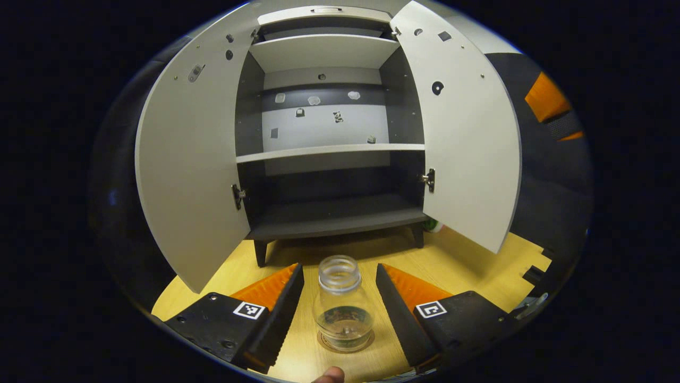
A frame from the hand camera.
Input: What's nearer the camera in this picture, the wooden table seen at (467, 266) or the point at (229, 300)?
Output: The point at (229, 300).
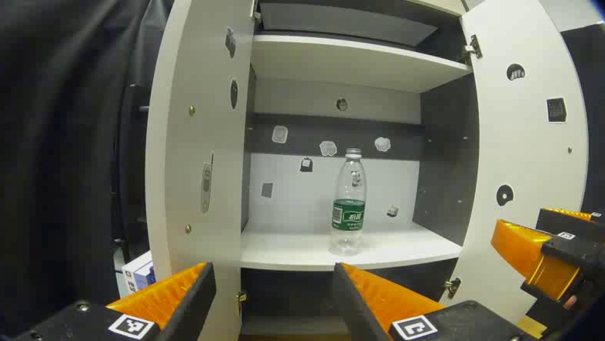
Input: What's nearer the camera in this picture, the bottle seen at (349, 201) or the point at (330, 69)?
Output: The bottle seen at (349, 201).
